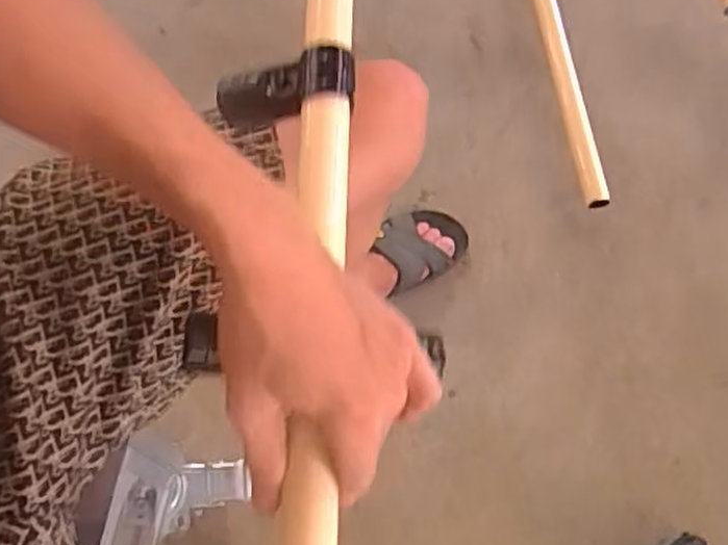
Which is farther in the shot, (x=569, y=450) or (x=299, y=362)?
(x=569, y=450)

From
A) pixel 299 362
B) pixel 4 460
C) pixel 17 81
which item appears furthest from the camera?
pixel 4 460

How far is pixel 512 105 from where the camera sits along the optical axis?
3.771 ft

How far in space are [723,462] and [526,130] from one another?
0.502 metres

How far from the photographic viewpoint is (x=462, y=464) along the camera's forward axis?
3.102 ft

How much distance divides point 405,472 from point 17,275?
593 mm

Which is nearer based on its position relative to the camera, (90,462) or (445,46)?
(90,462)

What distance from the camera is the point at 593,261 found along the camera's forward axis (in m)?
1.084

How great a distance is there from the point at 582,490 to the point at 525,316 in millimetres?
224

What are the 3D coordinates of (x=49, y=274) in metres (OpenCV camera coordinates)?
(-0.194, 0.001, 0.468)

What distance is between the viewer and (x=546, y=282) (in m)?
1.059

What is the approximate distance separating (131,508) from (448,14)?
851mm

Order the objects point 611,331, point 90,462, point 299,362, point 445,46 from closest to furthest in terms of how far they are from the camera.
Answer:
point 299,362 → point 90,462 → point 611,331 → point 445,46

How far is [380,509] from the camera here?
92.6 centimetres

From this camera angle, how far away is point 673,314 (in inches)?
41.88

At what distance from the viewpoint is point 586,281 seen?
1.069 meters

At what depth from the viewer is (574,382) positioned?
1.002 m

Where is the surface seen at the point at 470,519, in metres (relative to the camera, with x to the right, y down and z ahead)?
(0.123, 0.288, 0.926)

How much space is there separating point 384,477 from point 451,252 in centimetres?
29.7

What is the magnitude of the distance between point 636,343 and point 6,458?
32.45 inches

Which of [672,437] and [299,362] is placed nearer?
[299,362]

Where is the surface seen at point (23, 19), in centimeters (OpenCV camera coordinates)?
(-16.0, -11.9, 35.1)

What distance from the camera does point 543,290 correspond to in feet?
3.460
